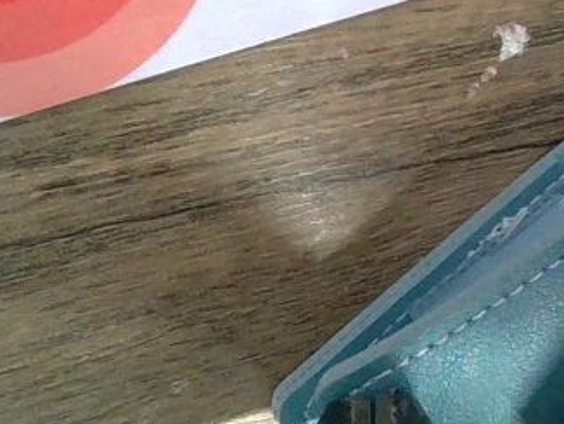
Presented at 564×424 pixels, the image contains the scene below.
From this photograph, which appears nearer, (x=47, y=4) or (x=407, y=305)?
(x=47, y=4)

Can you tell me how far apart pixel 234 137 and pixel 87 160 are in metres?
0.018

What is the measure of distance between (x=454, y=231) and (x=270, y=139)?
0.108 feet

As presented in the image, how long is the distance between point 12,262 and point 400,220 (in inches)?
2.03

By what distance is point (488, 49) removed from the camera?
0.303 ft

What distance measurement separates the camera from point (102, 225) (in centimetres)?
8.8

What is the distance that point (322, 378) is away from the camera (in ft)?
0.309

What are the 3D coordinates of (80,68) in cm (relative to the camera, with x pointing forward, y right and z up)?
(8.0, -2.3, 1.6)

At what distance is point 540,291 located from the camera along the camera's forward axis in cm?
8.7

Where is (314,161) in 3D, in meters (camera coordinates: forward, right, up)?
(0.092, 0.004, 0.007)

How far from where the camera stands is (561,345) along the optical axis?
0.090 meters

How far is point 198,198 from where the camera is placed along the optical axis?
9.0 cm

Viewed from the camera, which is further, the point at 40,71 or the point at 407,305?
the point at 407,305

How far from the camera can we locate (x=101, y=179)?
0.086 meters

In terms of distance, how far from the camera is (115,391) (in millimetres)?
97

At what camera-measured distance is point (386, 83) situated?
9.1cm

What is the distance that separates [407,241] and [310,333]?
0.020 m

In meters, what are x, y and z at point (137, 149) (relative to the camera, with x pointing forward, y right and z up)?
(0.085, -0.017, 0.008)

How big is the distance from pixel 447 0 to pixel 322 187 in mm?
30
